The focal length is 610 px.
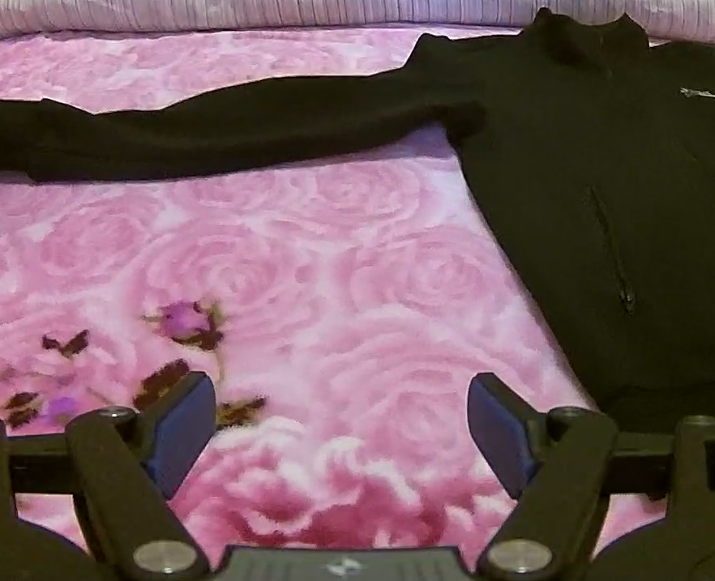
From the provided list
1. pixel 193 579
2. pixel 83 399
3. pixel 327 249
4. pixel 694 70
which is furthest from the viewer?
pixel 694 70

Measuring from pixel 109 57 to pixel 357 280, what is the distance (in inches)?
22.98

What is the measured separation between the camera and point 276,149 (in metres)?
0.506

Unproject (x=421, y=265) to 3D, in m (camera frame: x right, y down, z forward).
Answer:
(0.042, -0.016, 0.399)

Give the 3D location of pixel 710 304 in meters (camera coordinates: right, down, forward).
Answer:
(0.227, 0.012, 0.346)

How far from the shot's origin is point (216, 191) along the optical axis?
18.55 inches

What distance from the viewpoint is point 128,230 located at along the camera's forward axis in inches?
16.51

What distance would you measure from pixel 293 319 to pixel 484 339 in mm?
111

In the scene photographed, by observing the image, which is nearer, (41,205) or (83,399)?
(83,399)

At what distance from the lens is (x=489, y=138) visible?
522 millimetres

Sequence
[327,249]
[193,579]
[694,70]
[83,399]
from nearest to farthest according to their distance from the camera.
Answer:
[193,579] → [83,399] → [327,249] → [694,70]

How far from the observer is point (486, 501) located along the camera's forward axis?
10.18 inches

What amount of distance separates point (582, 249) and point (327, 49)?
48.5 centimetres

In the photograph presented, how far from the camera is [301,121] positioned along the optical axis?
1.761 feet

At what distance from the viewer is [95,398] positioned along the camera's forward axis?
0.959ft

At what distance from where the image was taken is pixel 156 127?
1.712 feet

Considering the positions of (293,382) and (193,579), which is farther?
(293,382)

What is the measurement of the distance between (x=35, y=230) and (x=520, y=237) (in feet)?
1.180

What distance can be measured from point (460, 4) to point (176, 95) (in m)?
0.439

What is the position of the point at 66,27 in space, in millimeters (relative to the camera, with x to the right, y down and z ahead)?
(-457, -404, 808)

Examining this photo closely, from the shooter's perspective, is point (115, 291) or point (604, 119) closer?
point (115, 291)

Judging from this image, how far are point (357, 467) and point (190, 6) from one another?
757mm

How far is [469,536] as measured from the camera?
0.802ft
